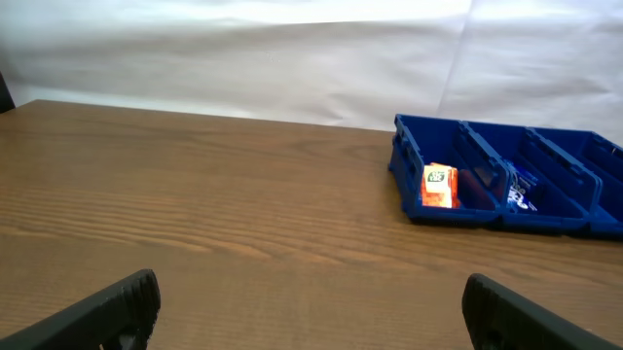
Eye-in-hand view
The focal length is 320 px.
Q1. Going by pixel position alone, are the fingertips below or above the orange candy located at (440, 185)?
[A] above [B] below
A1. B

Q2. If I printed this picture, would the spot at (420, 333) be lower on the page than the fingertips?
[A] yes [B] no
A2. A

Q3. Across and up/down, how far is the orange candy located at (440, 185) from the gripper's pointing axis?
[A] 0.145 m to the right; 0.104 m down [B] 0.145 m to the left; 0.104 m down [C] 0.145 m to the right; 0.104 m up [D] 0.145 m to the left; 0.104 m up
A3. A

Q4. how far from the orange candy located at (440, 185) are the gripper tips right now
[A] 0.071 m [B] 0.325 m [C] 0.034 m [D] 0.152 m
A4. B

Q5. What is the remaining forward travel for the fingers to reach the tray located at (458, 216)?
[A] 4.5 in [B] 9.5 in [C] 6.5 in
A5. B

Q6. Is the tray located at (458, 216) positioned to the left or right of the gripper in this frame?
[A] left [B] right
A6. B

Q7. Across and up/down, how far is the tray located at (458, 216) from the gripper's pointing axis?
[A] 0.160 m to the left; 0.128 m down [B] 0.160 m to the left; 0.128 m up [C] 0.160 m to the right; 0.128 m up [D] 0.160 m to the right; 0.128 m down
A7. D

